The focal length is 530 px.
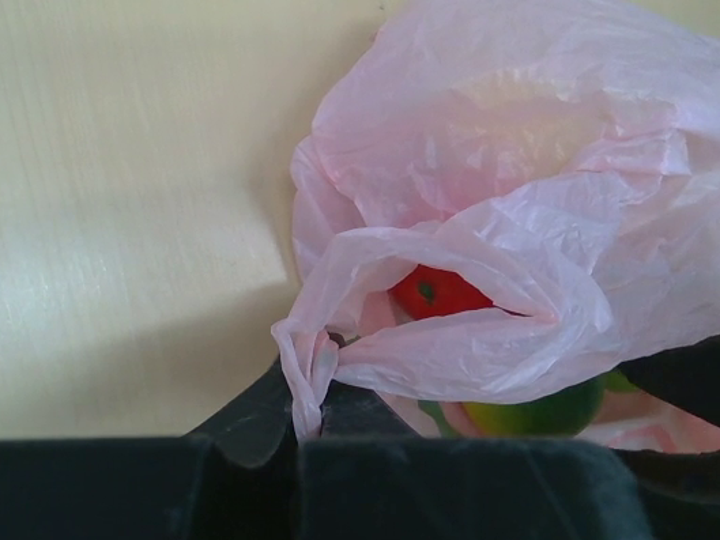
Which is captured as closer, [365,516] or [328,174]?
[365,516]

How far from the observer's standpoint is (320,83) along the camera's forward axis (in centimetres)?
28.0

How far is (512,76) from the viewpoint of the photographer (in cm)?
20.6

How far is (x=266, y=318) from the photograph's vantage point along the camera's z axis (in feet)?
0.833

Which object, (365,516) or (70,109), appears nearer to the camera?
(365,516)

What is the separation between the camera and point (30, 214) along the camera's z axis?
21.8cm

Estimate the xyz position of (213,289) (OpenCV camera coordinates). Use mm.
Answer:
(-68, 9, 245)

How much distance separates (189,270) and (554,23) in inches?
7.34

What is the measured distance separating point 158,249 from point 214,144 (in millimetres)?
57

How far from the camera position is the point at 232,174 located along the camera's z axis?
0.255m

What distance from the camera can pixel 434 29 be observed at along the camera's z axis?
231mm

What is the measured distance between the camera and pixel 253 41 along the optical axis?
26.7 centimetres

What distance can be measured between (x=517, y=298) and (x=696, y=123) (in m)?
0.123

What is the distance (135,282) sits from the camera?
0.232 metres

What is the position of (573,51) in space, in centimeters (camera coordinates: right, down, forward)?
(8.2, -8.4, 20.8)

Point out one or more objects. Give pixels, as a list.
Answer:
- red fruit [436, 291]
- green fruit [536, 414]

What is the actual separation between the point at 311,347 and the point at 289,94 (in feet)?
0.608
